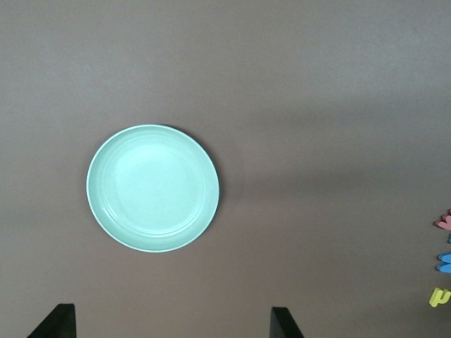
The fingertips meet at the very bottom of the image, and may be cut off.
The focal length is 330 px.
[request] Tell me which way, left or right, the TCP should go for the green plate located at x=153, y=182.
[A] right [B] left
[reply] [B]
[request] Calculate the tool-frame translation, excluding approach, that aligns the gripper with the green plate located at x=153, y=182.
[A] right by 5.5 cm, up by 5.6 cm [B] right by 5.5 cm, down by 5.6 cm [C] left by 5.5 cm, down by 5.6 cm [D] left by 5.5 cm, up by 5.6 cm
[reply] [D]
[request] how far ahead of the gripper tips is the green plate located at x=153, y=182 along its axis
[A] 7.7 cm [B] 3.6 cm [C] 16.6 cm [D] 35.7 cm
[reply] [D]
